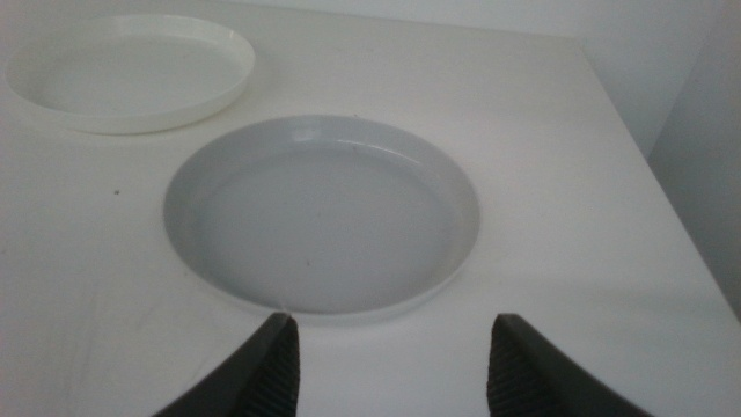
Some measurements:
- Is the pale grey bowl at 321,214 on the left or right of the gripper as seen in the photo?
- Left, as far as I can tell.
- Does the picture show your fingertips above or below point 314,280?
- The fingertips appear below point 314,280 in the picture.
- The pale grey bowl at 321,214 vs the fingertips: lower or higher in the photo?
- The pale grey bowl at 321,214 is higher in the photo.
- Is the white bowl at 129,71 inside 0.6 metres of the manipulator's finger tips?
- Yes
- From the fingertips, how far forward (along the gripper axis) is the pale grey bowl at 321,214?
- 208 millimetres in the pointing direction.
